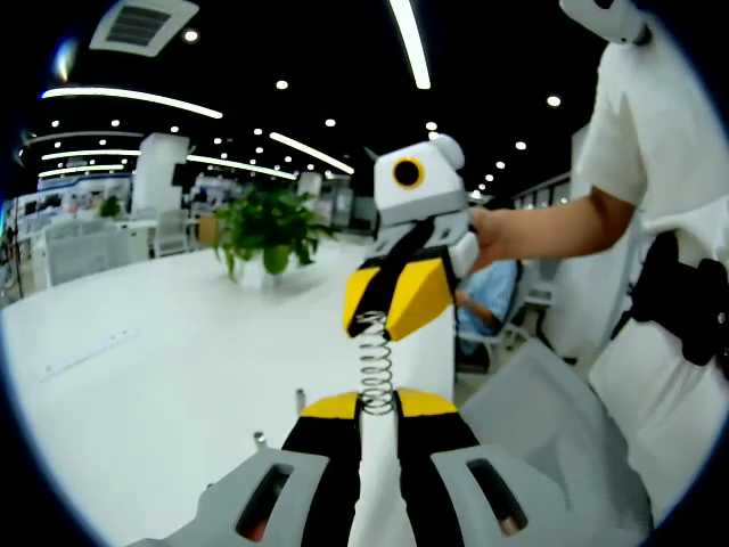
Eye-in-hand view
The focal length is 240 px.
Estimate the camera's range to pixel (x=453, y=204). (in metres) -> 0.18 m
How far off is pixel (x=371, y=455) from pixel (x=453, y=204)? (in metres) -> 0.27 m
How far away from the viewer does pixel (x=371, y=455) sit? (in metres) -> 0.22 m
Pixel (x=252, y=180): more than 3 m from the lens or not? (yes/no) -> yes
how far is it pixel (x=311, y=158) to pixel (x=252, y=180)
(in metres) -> 1.60 m
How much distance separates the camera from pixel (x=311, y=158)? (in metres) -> 5.43 m
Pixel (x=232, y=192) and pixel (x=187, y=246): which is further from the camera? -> pixel (x=232, y=192)
